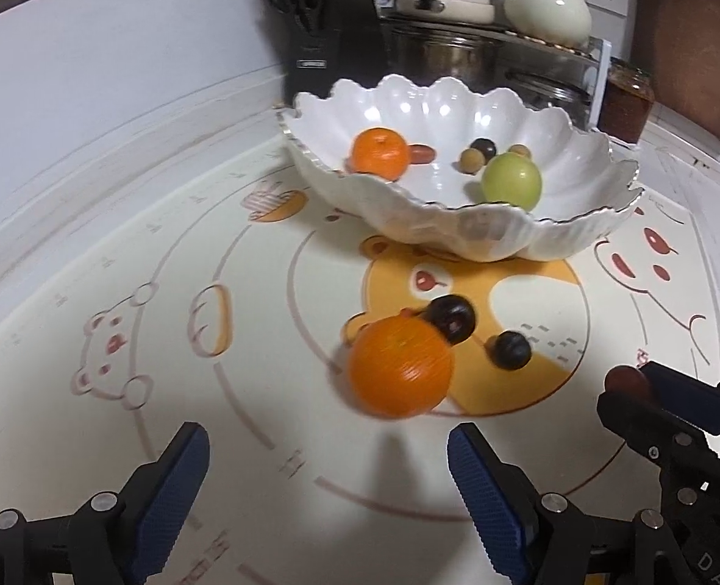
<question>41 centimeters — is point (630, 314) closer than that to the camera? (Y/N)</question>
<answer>Y.</answer>
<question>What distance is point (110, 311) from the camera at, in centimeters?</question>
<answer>Roughly 20.9 centimeters from the viewpoint.</answer>
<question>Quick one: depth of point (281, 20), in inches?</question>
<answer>About 17.5 inches.</answer>
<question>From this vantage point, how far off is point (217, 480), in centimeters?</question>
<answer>Roughly 13.9 centimeters.</answer>
